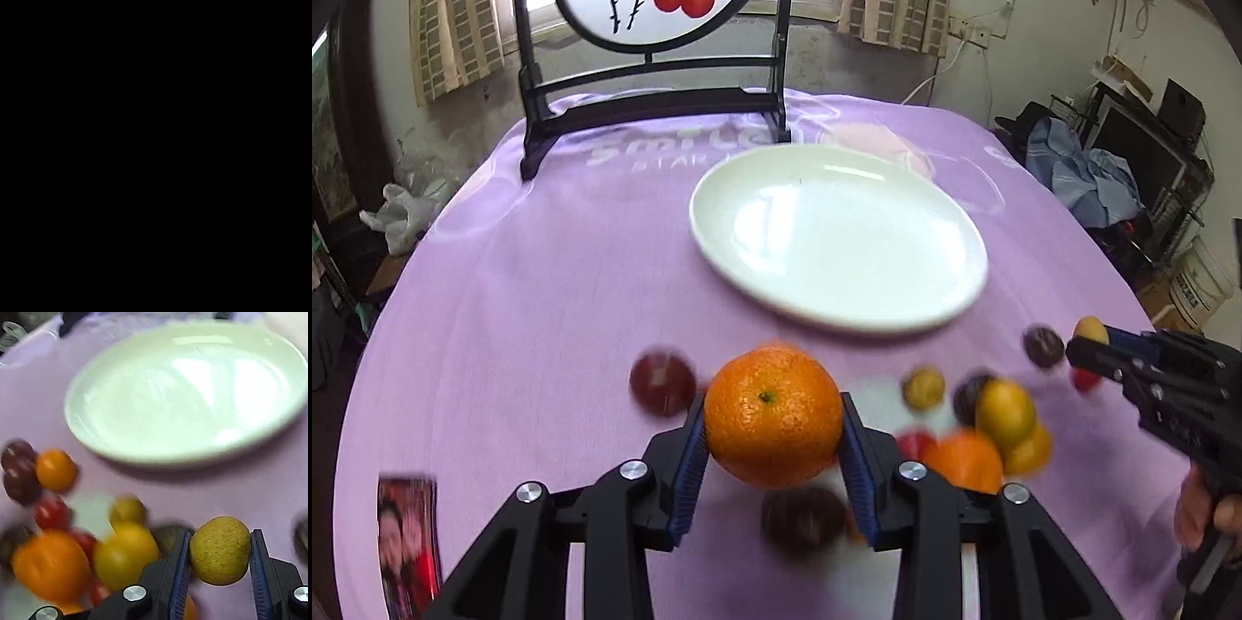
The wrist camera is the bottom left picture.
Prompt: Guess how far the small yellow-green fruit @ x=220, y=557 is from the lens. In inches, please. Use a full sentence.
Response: The z-distance from the camera to the small yellow-green fruit @ x=220, y=557 is 3.8 in.

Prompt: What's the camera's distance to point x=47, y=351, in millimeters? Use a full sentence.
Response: The camera is separated from point x=47, y=351 by 502 mm.

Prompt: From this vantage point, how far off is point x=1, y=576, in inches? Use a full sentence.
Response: Point x=1, y=576 sits 8.8 in from the camera.

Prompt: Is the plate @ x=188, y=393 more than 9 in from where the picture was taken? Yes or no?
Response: yes

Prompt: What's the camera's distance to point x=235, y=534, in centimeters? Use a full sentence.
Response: Looking through the camera, point x=235, y=534 is about 10.1 cm away.

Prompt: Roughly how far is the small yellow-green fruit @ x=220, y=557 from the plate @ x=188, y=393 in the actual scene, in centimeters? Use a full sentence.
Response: The direct distance between the small yellow-green fruit @ x=220, y=557 and the plate @ x=188, y=393 works out to 23.8 cm.

